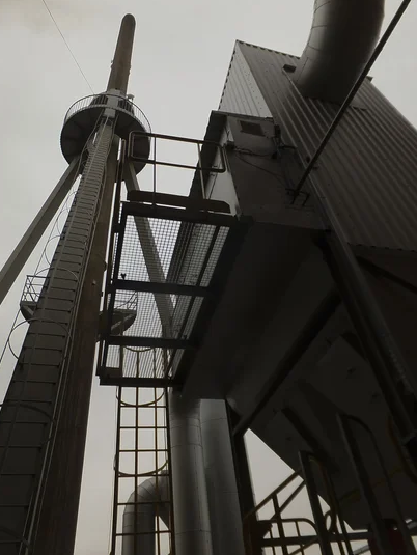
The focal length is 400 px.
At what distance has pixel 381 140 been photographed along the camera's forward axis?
7658mm

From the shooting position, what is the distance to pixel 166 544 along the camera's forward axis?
41.4ft

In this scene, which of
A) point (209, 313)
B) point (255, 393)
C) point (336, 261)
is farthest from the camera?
point (255, 393)

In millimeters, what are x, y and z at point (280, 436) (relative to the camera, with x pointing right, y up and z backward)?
(1311, -2890, -7324)

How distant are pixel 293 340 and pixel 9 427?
152 inches

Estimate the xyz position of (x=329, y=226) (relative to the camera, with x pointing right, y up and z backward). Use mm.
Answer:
(1536, 649, -5044)

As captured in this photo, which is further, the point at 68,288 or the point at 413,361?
the point at 68,288

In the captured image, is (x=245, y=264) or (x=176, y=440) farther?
(x=176, y=440)

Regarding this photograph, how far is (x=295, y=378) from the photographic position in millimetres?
6217

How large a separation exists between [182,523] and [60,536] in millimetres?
3276

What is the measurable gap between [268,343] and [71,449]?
322 cm

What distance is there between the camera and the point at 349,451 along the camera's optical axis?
4.15 m

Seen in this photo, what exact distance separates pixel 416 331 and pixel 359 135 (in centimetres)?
437

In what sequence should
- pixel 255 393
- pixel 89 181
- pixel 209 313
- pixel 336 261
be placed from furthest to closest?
pixel 89 181
pixel 255 393
pixel 209 313
pixel 336 261

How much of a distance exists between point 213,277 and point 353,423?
11.2ft

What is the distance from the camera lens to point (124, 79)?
18.7 m

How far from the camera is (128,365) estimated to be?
7753 mm

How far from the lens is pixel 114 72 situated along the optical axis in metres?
18.5

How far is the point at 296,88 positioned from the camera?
850cm

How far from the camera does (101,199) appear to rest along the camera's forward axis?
10.4 metres

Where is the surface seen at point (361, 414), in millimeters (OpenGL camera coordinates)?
(2286, -2045, -6016)

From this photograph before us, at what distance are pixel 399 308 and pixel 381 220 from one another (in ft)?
4.95

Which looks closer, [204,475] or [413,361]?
[413,361]
